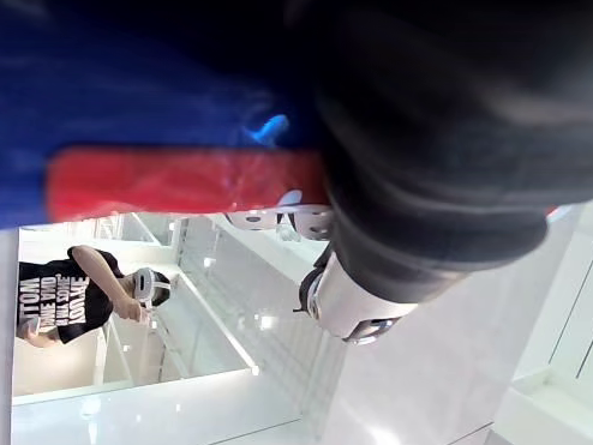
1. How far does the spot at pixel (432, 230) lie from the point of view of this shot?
~68 mm
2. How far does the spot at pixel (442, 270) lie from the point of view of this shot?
~75 mm
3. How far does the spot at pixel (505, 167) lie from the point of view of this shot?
~57 mm
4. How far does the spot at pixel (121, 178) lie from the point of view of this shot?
~63 mm
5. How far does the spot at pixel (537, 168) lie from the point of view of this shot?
~57 mm
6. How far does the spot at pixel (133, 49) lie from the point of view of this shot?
~57 mm
